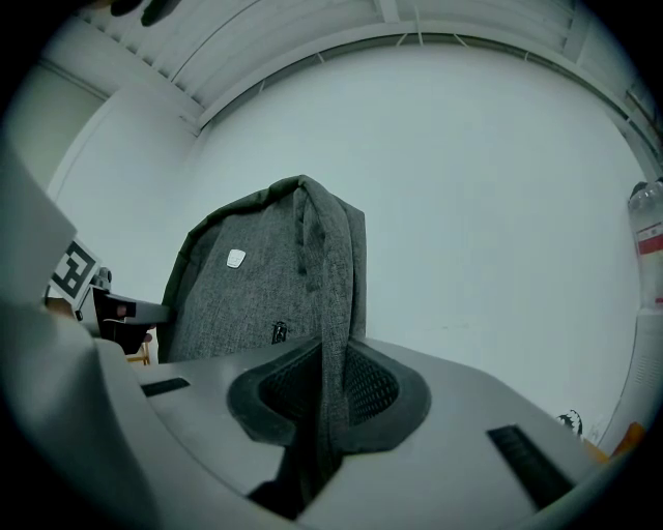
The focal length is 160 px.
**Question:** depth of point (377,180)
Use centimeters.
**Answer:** 39 centimeters

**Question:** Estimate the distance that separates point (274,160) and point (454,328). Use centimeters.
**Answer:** 80 centimeters

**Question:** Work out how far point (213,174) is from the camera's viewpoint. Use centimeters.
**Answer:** 76 centimeters

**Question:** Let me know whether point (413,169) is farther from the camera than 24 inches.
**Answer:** No

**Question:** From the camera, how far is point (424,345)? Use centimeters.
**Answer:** 29 centimeters

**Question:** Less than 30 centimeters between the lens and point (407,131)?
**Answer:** No

